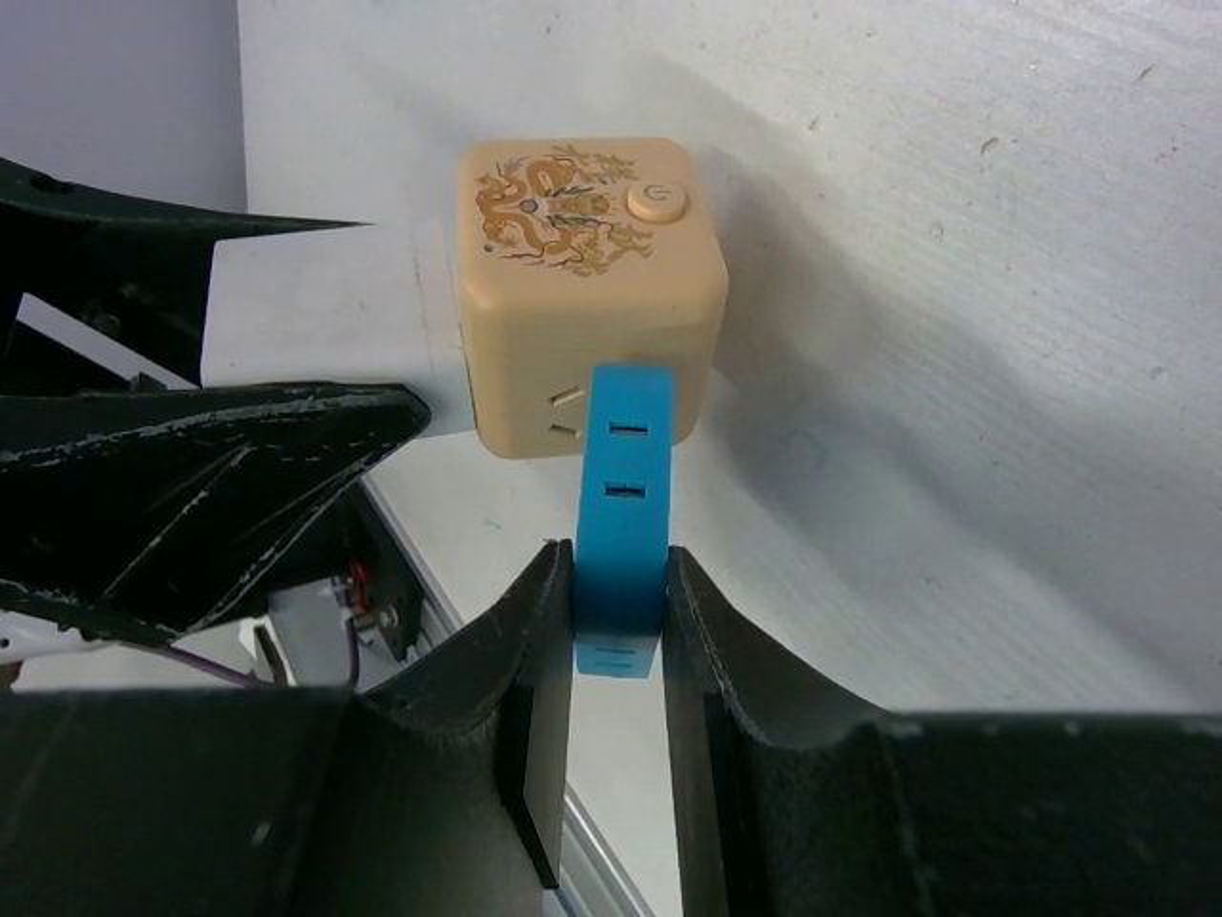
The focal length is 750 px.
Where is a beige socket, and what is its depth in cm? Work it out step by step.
Pixel: (592, 266)
Edge pixels: (459, 299), (724, 295)
Apparent size = √((724 − 459)² + (299 − 295)²) = 265 px
Real size ≈ 5.4 cm
Distance = focal length × real size / apparent size = 750 × 5.4 / 265 = 15.3 cm
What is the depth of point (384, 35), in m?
0.342
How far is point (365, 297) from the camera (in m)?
0.172
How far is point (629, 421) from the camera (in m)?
0.142
